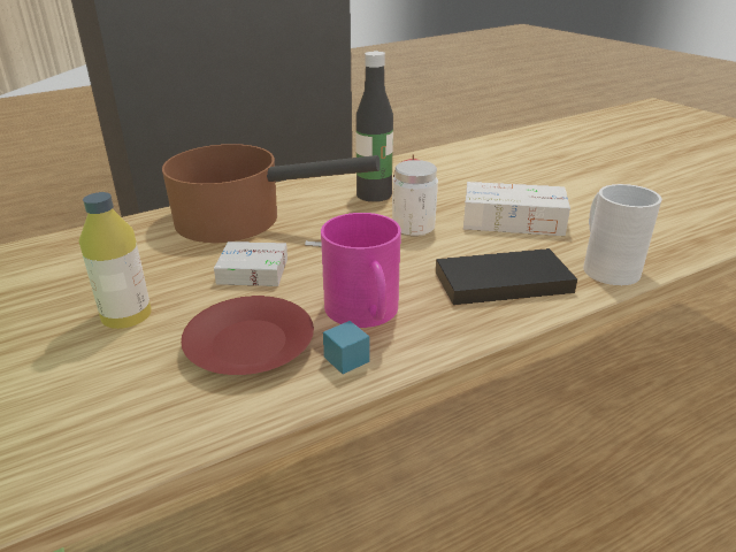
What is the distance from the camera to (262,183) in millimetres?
885

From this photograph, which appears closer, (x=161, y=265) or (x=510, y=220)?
(x=161, y=265)

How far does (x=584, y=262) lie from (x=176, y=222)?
586 mm

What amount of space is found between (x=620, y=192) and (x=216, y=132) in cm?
123.7

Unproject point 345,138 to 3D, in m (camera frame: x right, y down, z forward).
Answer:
(-0.074, -0.444, 1.958)

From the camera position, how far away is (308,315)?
2.297 feet

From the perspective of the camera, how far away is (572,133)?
129.9cm

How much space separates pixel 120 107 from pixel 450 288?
1193 millimetres

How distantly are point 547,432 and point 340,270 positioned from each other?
3.281 ft

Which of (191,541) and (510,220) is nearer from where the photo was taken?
(510,220)

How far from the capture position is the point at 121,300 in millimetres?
688

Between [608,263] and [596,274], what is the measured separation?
2.3 centimetres

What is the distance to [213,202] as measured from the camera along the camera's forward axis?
85.6cm

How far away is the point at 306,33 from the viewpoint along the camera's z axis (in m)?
1.734

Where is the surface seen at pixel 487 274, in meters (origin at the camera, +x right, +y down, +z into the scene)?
(0.148, -0.002, 0.771)

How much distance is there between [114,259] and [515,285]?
1.550 feet

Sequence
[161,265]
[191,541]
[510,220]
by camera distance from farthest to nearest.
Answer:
[191,541] > [510,220] > [161,265]

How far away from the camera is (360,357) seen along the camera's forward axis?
64.3 centimetres

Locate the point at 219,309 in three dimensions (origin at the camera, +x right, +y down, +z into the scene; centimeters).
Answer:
(-17.8, 4.1, 71.5)

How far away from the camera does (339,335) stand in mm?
638

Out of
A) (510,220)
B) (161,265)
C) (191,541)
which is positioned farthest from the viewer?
(191,541)

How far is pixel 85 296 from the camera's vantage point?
30.20 inches
